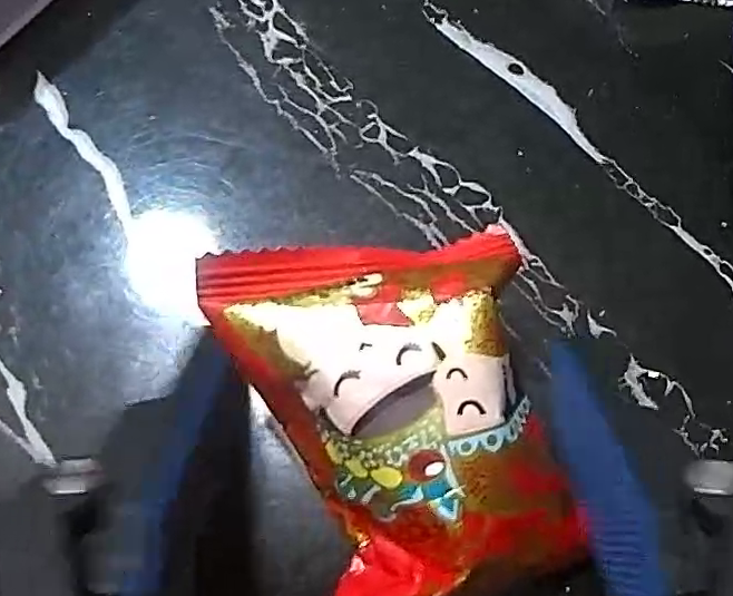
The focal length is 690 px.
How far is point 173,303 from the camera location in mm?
138

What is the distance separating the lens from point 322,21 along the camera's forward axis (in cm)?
17.2

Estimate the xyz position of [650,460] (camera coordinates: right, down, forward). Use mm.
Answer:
(38, 23, 86)

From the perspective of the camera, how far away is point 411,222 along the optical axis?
0.480ft

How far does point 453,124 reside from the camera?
15.7cm

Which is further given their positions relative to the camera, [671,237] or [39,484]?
[671,237]

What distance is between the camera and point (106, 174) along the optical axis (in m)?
0.15

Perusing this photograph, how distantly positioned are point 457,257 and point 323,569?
61 millimetres

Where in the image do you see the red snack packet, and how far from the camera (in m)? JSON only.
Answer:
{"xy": [403, 427], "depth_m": 0.091}

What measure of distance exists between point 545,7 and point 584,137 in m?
0.05

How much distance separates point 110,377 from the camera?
0.431ft

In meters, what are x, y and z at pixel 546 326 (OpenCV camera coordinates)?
(0.036, 0.006, 0.134)

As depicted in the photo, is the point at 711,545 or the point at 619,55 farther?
the point at 619,55

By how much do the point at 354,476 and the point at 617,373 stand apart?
0.06 m

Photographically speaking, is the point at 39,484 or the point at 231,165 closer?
the point at 39,484

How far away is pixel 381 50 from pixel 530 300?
7.7 cm

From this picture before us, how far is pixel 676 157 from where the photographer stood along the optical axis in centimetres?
15.2

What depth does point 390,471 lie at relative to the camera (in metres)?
0.09
